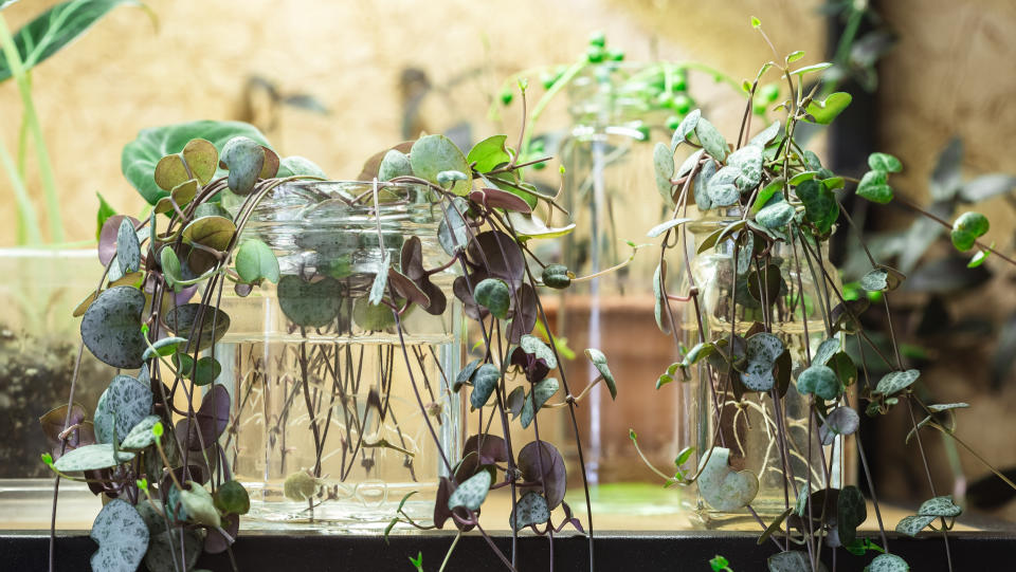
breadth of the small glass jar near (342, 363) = 6.8 centimeters
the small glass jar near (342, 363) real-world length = 9.8 centimeters
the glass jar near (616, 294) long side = 17.4 centimeters
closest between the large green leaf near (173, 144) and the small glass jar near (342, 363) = The small glass jar
